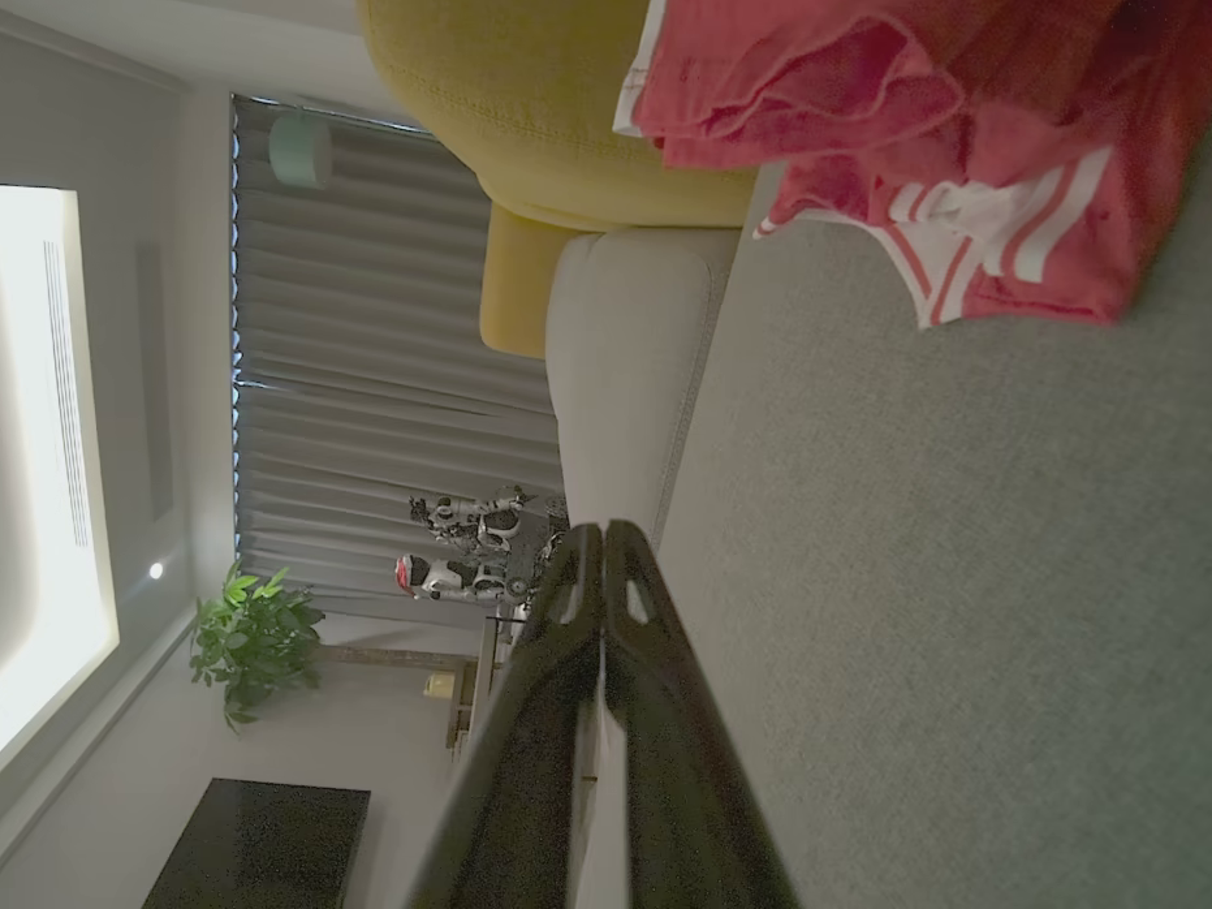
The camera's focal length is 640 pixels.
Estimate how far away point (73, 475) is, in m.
2.949
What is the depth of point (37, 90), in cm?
231.2
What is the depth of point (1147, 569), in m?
0.127
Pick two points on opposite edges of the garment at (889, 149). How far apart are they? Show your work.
Real size ≈ 12.6 cm
Edge pixels: (663, 149), (1191, 149)
Apparent size = 1191 - 663 = 528 px
